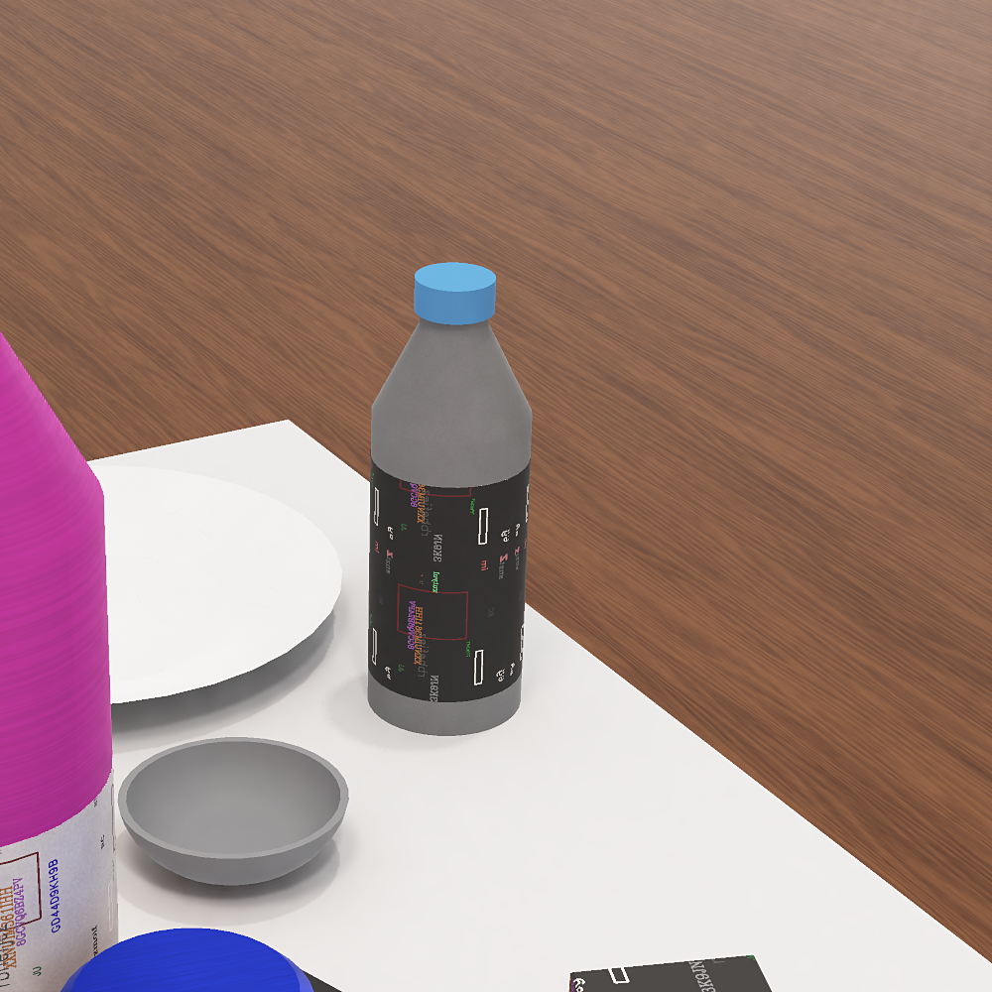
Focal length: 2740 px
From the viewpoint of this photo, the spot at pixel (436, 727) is 105 centimetres away.
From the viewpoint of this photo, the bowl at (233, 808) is 99 centimetres away.
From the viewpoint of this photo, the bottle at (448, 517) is 102 centimetres away.
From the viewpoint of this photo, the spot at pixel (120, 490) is 121 centimetres away.
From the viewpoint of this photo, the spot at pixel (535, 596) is 298 centimetres away.
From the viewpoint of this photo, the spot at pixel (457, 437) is 100 centimetres away.
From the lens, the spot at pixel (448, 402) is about 100 centimetres away.
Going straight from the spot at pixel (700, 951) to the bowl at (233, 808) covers 18 centimetres.
